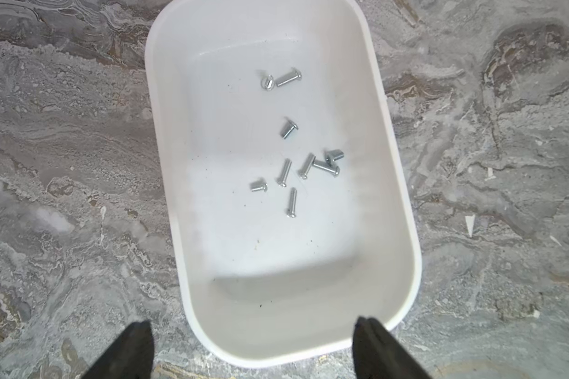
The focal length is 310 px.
**Question:** Compute the distance from the fingertips to the shallow white plastic storage box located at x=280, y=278.
1) 88 mm 2) 172 mm 3) 45 mm
**Answer:** 2

**Question:** left or right of the jaws: the tiny silvery-grey metal screw located at x=286, y=78
1) right 2) left
**Answer:** 1

**Question:** How far ahead of your fingertips is the tiny silvery-grey metal screw located at x=286, y=78, counting only the way the gripper faces?
1) 457 mm 2) 215 mm
**Answer:** 2

**Question:** For the tiny silvery-grey metal screw located at x=286, y=78, give the up-or-down offset from the gripper's boresight in the wrist image.
**Answer:** 19 mm up

